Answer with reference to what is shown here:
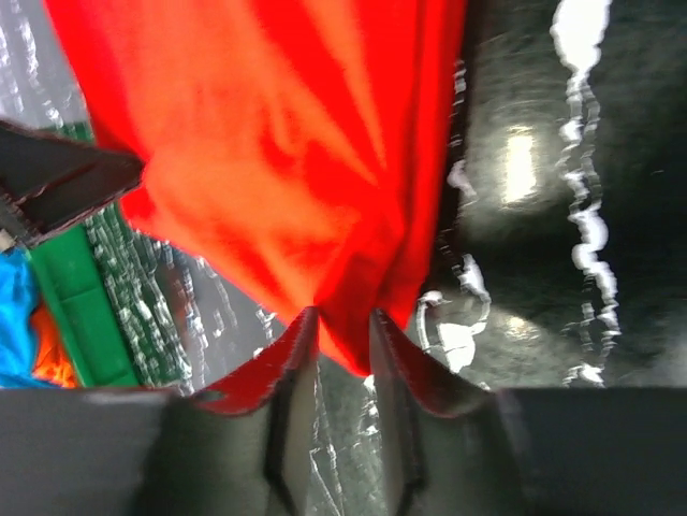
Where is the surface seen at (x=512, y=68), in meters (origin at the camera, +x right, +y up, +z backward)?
(0.044, 0.052, -0.112)

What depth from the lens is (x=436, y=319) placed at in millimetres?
162

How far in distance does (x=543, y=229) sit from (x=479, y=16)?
6.2 cm

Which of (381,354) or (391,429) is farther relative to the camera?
(381,354)

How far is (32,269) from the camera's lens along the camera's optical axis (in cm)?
44.4

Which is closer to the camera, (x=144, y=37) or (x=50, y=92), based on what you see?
(x=144, y=37)

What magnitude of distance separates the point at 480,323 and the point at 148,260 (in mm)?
314

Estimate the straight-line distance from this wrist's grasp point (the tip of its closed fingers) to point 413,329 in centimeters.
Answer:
3.7

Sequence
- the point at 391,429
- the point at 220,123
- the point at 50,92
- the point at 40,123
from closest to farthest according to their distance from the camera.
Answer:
the point at 391,429 → the point at 220,123 → the point at 50,92 → the point at 40,123

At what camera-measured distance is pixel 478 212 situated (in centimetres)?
13.4

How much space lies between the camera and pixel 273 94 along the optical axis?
16.2 centimetres

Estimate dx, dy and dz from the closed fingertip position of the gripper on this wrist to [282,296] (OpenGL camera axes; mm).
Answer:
(-28, 4, -43)

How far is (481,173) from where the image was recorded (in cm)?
12.9

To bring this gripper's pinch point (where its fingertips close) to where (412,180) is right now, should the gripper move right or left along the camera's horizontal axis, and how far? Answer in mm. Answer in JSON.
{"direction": "right", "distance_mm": 23}

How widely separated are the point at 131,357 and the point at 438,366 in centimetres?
55.1

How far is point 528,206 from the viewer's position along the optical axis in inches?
4.81

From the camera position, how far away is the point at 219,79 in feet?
0.596

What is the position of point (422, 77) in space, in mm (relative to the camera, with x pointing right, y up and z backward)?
(22, 55, -124)

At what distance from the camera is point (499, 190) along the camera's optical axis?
12.7cm

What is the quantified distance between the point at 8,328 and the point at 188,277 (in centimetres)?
28.7

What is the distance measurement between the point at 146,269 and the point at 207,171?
8.71 inches

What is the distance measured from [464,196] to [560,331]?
0.051m

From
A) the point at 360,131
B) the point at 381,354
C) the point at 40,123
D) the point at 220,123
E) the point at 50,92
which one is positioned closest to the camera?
the point at 381,354

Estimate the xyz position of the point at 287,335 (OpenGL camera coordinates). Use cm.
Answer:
(-1.7, -2.0, -11.6)

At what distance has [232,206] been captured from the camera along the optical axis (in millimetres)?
197

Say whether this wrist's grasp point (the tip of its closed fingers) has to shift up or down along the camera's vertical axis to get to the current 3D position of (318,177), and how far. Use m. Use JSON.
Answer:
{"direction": "up", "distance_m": 0.052}

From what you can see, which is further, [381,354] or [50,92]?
[50,92]
